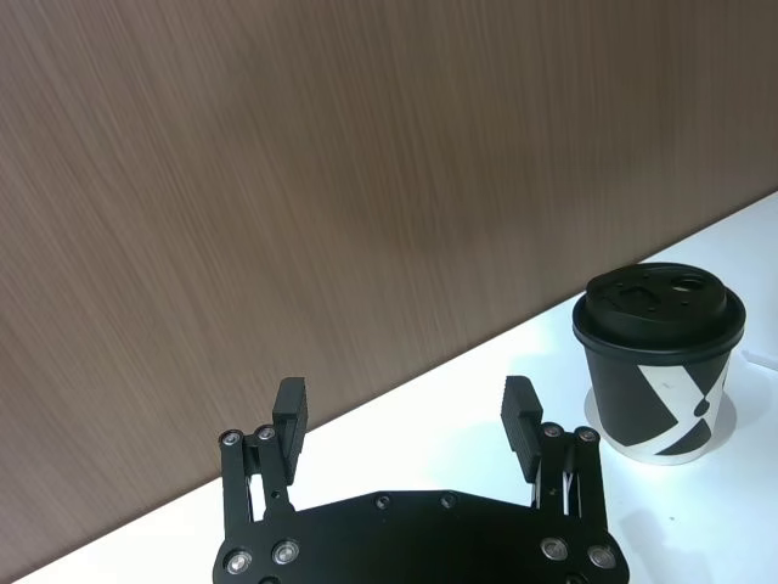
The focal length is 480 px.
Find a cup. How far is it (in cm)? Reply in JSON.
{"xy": [663, 366], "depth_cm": 24.9}
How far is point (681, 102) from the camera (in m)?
0.492
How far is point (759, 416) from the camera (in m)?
0.308
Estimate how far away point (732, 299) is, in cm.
26.0
